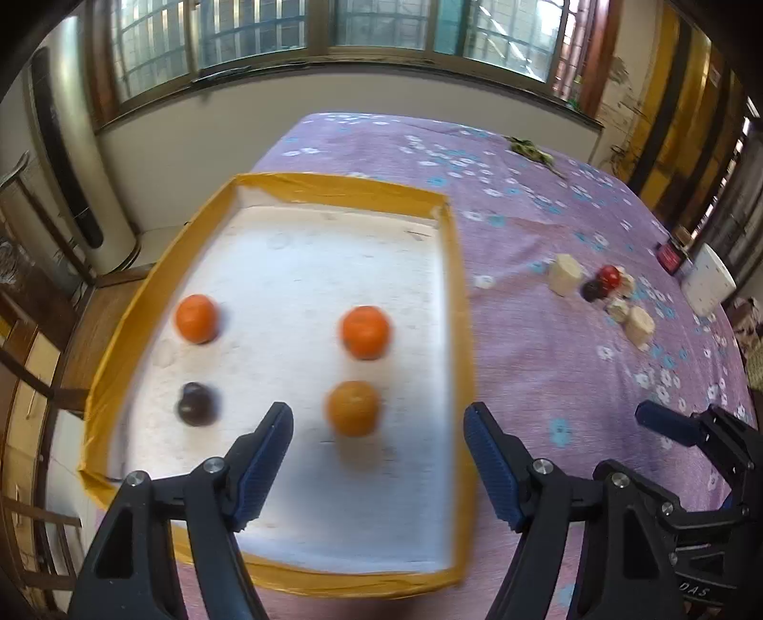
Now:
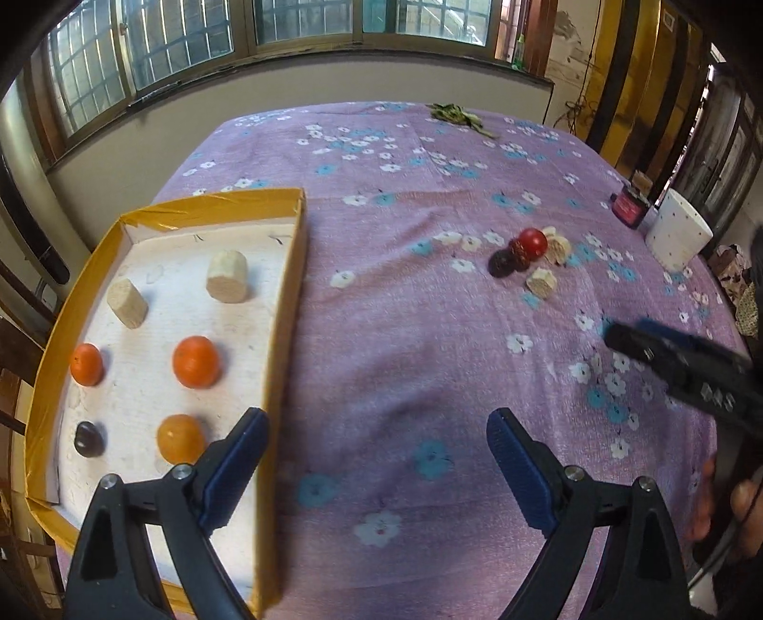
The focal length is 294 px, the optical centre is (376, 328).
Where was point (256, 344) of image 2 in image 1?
[417, 325]
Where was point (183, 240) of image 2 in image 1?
[308, 215]
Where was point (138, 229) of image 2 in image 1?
[253, 193]
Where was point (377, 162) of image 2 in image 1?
[480, 185]
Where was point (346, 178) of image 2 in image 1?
[459, 194]
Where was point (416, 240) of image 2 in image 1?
[529, 260]
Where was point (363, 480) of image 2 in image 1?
hidden
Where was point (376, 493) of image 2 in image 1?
hidden
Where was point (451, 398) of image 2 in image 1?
[569, 387]
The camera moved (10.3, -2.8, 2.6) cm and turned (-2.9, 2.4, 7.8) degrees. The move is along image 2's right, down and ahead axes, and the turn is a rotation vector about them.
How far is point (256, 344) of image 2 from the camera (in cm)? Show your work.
Match in image 1: (417, 325)
Lens distortion: too large to triangulate
Depth by eye ≈ 19.4 cm
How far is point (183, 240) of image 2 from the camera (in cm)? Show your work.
Match in image 1: (308, 215)
Lens distortion: too large to triangulate
Depth by eye ≈ 24.8 cm
